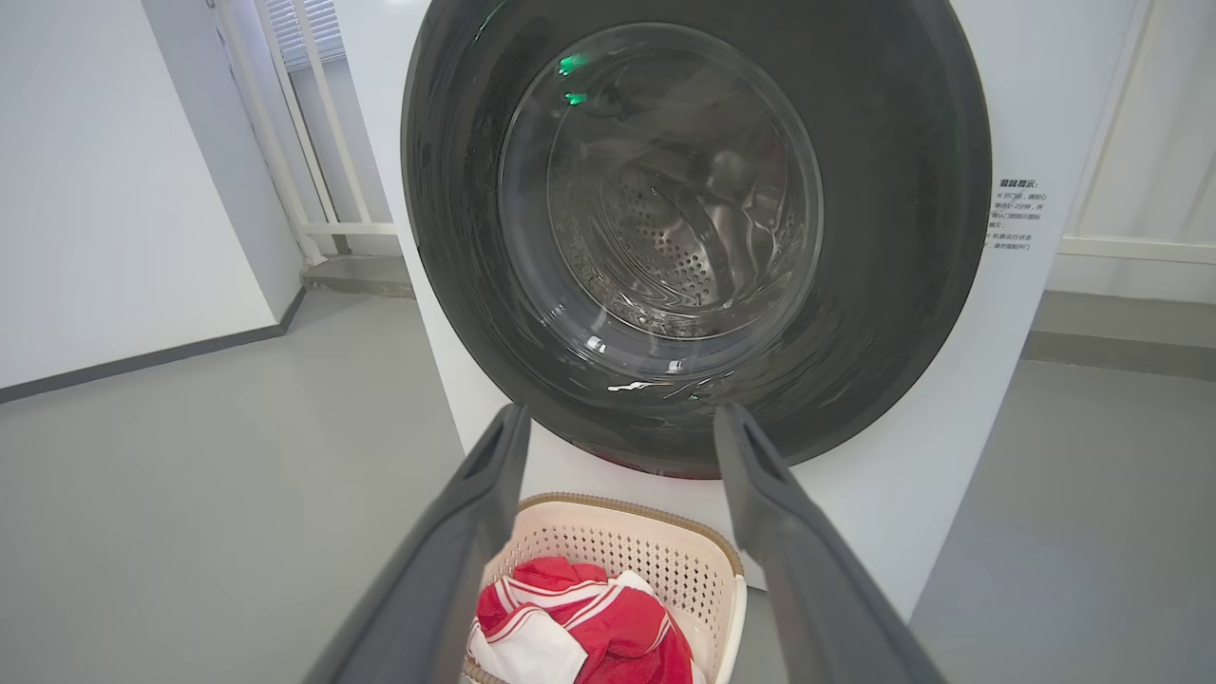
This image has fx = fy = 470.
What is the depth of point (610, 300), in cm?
47.2
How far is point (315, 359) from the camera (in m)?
1.256
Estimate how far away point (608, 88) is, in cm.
36.9
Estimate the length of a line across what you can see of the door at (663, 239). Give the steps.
Actual size ≈ 44.9 cm
Endpoints: (416, 239), (984, 239)
Size in the image = 984 - 416 = 568 px
